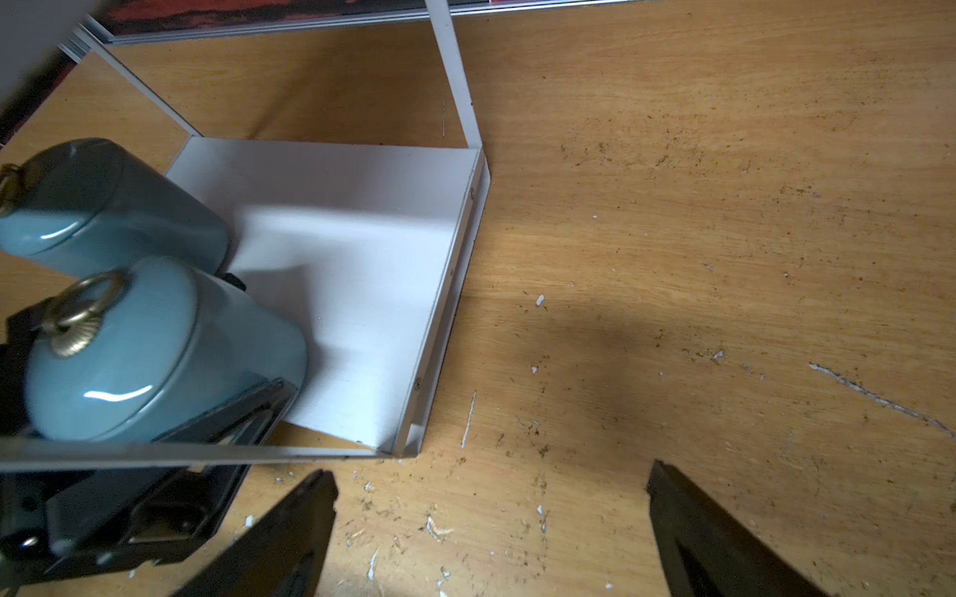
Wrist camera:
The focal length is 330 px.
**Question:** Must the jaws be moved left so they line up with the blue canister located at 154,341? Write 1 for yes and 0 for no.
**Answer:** 1

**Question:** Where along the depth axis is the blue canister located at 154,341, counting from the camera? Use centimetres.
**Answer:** 13.0 centimetres

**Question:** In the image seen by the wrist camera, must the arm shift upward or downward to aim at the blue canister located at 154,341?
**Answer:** Up

